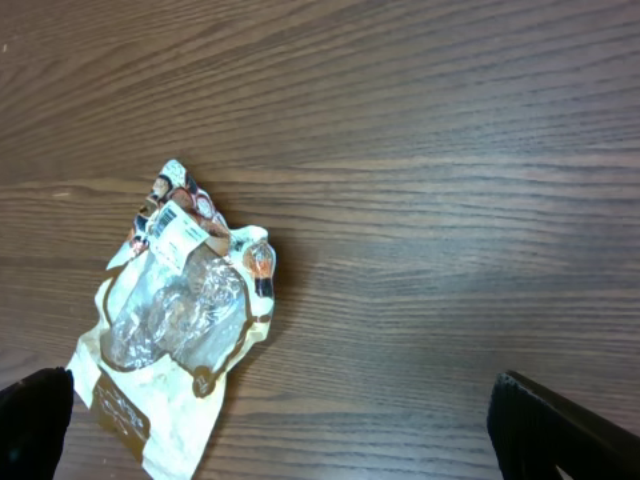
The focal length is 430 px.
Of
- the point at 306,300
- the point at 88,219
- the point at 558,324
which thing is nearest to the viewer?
the point at 558,324

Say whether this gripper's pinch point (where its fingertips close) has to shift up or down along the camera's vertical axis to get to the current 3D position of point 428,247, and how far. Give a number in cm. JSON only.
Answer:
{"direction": "up", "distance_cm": 3.0}

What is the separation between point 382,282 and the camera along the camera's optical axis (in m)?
0.291

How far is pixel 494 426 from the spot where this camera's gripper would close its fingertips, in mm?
48

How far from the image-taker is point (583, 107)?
0.262 m

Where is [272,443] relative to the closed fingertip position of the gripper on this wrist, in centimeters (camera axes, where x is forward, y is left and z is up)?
(21.4, 2.5, -11.2)

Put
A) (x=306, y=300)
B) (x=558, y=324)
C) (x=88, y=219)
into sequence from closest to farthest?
(x=558, y=324), (x=306, y=300), (x=88, y=219)

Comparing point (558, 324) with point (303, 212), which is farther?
point (303, 212)

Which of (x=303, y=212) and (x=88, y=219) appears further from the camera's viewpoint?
(x=88, y=219)

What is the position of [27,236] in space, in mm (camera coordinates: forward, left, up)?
(392, 284, 3)

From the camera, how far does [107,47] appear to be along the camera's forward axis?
0.373 meters

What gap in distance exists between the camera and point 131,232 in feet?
1.067

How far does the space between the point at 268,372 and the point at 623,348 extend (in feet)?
0.702

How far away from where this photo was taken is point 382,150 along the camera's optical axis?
0.295 metres

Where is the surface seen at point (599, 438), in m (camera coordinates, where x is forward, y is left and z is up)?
(0.069, -0.042, -0.030)

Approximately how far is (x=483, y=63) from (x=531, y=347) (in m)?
0.175

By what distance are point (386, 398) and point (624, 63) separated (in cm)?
24.0

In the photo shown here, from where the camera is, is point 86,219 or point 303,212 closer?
point 303,212

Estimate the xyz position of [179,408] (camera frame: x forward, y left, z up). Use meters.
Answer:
(0.311, 0.104, -0.125)

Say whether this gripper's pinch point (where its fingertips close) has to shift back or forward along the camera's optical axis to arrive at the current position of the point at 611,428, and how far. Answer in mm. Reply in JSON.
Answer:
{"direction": "back", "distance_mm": 22}

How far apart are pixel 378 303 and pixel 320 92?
0.153m

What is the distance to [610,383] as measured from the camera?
0.828ft

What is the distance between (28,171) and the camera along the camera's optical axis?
396 millimetres

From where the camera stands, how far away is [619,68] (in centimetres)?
25.8

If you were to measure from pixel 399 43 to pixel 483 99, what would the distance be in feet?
0.222

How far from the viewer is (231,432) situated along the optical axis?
1.042ft

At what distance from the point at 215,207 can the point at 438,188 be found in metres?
0.161
